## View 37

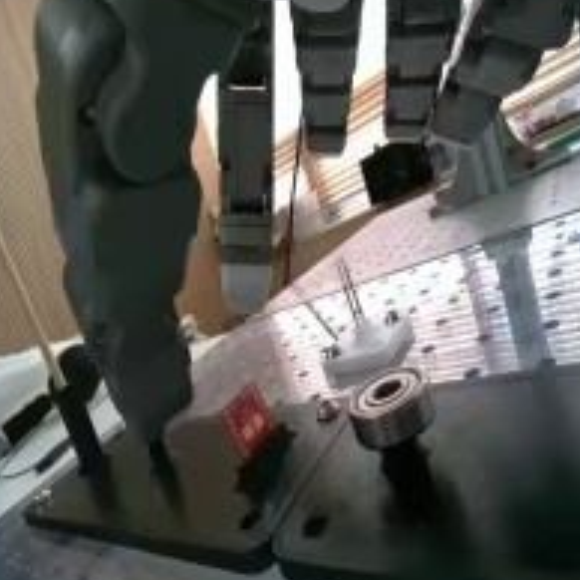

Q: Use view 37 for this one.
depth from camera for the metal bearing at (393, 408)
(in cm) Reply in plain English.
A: The camera sees the metal bearing at (393, 408) at a depth of 10.8 cm.
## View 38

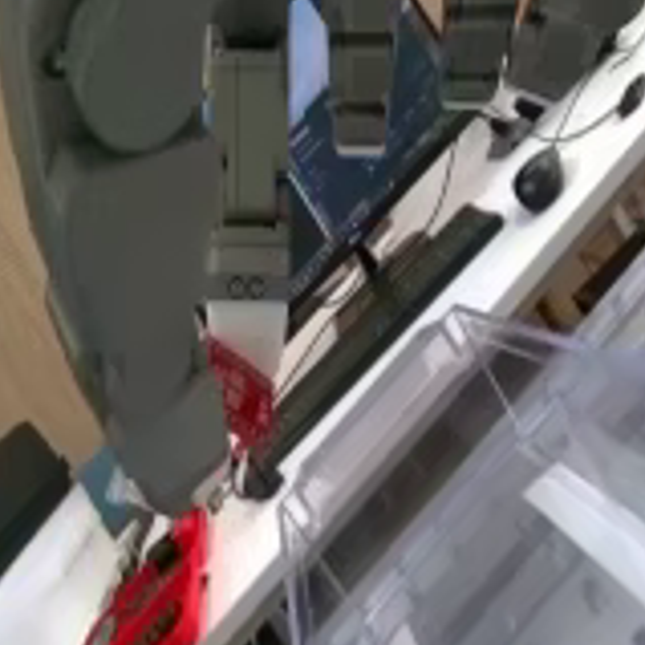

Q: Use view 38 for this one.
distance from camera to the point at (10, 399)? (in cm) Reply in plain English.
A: Looking through the camera, the point at (10, 399) is about 255.4 cm away.
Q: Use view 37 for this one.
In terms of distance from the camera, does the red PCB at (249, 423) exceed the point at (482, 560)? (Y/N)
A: Y
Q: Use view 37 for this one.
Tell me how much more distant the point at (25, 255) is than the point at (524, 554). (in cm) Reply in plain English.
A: The point at (25, 255) is more remote from the camera than the point at (524, 554) by 229.4 cm.
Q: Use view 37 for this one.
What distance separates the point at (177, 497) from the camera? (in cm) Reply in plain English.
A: Seen from the camera, the point at (177, 497) lies at a depth of 16.3 cm.
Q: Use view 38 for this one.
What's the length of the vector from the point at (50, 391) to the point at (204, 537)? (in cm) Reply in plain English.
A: In the real scene, the point at (50, 391) and the point at (204, 537) are separated by 213.8 cm, point to point.
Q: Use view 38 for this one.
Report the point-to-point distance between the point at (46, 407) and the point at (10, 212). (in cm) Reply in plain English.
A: The estimated distance from the point at (10, 212) to the point at (46, 407) is 68.6 cm.
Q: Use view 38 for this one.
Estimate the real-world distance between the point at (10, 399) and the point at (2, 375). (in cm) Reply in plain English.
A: As the crow flies, the point at (10, 399) to the point at (2, 375) is 9.1 cm.
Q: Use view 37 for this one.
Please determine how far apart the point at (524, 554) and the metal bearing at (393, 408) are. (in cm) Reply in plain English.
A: Taking depth into account, the point at (524, 554) and the metal bearing at (393, 408) are 3.8 cm apart.
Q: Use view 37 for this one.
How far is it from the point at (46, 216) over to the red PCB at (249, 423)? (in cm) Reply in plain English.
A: Between the point at (46, 216) and the red PCB at (249, 423), the distance is 280.9 cm.
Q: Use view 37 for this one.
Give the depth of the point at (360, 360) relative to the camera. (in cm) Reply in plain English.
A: The point at (360, 360) lies at roughly 20.3 cm from the camera.
